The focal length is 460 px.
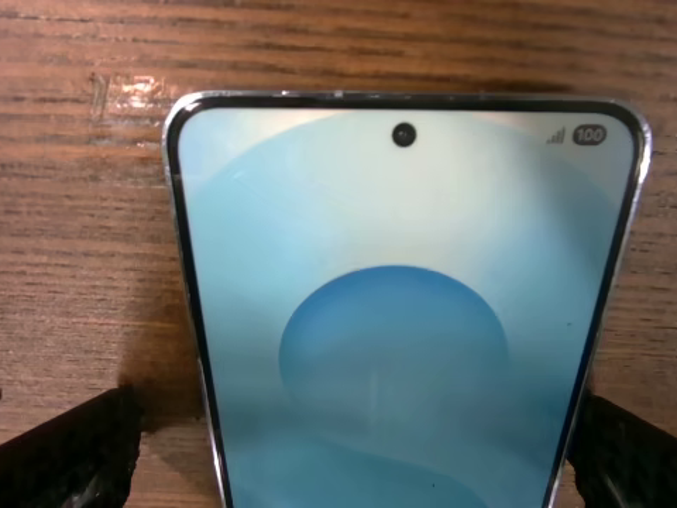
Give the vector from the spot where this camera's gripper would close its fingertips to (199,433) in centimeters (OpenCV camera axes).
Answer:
(-3.4, 0.5, 0.6)

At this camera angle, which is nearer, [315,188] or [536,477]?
[315,188]

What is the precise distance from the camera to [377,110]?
6.5 cm

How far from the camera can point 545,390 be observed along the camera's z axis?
0.08m

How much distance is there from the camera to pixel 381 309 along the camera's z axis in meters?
0.08

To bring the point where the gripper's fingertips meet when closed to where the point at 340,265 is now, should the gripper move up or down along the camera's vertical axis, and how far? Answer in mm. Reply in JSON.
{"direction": "up", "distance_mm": 32}

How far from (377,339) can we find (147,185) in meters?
0.05

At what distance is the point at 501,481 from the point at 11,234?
105 millimetres

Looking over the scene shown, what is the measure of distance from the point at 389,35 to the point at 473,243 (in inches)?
1.33

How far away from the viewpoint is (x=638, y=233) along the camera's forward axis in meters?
0.08

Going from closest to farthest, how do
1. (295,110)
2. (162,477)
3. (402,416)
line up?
(295,110), (402,416), (162,477)

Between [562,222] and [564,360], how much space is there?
0.03 metres

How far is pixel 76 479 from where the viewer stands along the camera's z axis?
0.08 metres

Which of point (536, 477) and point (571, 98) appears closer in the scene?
point (571, 98)

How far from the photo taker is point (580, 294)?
0.246ft

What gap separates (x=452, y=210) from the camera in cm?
7.0

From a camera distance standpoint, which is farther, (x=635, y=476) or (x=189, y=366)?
(x=189, y=366)

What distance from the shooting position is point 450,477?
3.63 inches

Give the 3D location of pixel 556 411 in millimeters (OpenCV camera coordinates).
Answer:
(42, 30, 85)

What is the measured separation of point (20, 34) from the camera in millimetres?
71

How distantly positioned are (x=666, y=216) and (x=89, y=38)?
99 millimetres

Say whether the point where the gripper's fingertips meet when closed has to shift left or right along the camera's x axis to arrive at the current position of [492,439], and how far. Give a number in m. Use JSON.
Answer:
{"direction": "right", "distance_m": 0.027}

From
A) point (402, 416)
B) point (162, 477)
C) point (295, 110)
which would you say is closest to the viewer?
point (295, 110)

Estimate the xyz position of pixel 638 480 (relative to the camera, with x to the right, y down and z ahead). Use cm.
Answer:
(5.0, 3.8, 7.3)

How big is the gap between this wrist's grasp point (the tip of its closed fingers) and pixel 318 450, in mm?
10

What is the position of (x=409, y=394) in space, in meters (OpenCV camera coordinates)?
(0.013, 0.026, 0.084)

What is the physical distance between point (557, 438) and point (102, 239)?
0.308 feet
